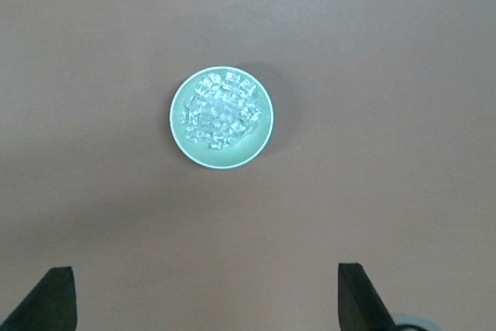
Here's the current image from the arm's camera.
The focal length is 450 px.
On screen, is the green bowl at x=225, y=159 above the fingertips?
yes
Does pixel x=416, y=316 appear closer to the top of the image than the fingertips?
no
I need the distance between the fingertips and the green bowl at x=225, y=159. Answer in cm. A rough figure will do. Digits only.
44
